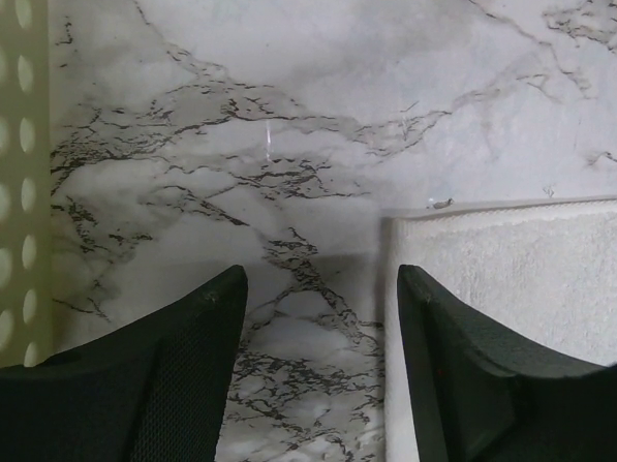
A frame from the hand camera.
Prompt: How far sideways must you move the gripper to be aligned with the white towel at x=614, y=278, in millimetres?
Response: 126 mm to the right

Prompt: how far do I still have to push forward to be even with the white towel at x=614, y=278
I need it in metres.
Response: 0.022 m

